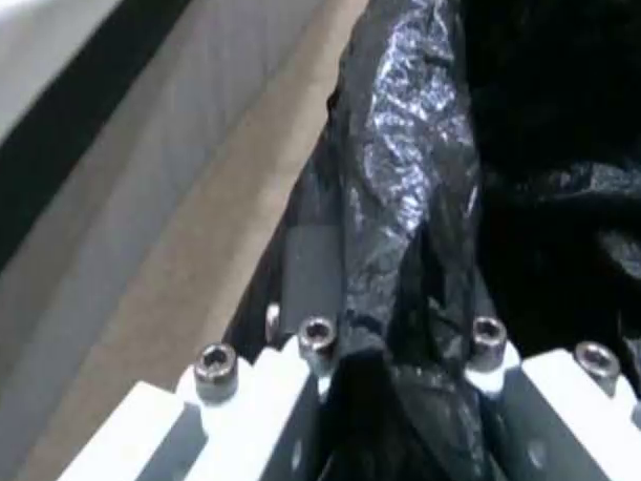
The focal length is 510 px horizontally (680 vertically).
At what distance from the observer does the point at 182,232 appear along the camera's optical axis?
610 millimetres

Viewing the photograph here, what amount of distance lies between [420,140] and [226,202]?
1.773ft

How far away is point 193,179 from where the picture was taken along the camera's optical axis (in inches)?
25.27

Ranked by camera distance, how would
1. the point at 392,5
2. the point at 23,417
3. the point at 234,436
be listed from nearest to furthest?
the point at 234,436 → the point at 392,5 → the point at 23,417

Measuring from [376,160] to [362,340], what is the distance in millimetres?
31

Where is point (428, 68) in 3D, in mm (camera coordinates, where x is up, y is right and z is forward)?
(30, 25, 118)

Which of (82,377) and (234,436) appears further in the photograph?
(82,377)

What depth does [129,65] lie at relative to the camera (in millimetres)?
427

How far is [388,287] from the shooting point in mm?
93

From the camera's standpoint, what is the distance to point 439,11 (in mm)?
125

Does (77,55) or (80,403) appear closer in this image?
(77,55)

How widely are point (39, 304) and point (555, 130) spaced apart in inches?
16.29

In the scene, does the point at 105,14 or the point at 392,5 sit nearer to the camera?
the point at 392,5

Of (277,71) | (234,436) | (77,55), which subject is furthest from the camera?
(277,71)

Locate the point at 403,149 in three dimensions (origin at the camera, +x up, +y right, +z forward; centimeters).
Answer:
(1.4, 1.8, 10.8)

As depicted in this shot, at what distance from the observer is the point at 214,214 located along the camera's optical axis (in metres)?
0.623

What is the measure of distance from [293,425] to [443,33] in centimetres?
7.9

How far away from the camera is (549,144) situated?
0.197m

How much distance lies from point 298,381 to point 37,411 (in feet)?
1.516

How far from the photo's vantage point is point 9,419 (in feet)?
1.421

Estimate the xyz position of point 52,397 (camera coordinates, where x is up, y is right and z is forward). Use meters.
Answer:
(-0.109, -0.249, 0.478)

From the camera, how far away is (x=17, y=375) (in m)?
0.431

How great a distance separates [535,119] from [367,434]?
13.8cm
